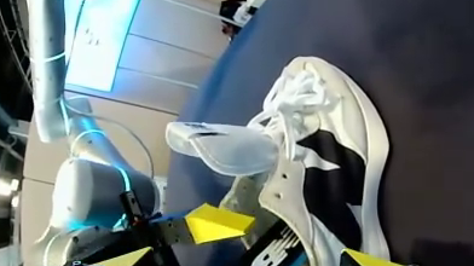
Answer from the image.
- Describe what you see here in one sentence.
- A white and black lace-up shoe sits on a dark surface by yellow gripper fingertips, with a white robot arm in the background.
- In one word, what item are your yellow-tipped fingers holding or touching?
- Shoe
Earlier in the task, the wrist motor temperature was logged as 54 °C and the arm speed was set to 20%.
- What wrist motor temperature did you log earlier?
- It was 54 °C.
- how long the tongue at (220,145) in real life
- Roughly 77 mm.
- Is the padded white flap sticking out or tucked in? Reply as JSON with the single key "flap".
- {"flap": "sticking out"}
